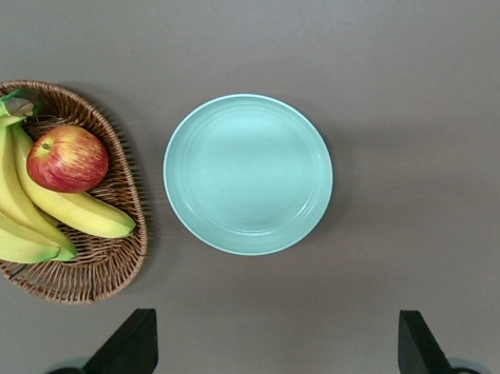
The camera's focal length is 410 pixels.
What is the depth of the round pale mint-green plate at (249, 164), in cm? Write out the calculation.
Physical span ≈ 19.7 cm
Edge pixels: (164, 174), (331, 174)
Apparent span = 331 − 164 = 167 px
Depth = focal length × physical span ÷ apparent span = 410 × 19.7 ÷ 167 = 48.4 cm
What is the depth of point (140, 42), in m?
0.463
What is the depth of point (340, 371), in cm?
57.9
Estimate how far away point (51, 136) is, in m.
0.432
